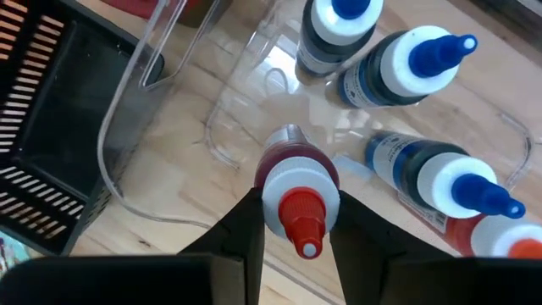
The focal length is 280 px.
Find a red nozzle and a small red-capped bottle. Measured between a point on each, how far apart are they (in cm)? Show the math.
Red nozzle: pixel (301, 207), depth ≈ 8.3 cm
Small red-capped bottle: pixel (296, 178), depth ≈ 9.1 cm
Offset across the image ≈ 0.8 cm
Depth offset = 9.1 - 8.3 = 0.8 cm
Total distance = √(offset across the image² + depth offset²) = √(0.8² + 0.8²) = 1.1 cm
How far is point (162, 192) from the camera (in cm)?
23.0
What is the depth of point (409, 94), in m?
0.118
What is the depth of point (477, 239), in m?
0.128
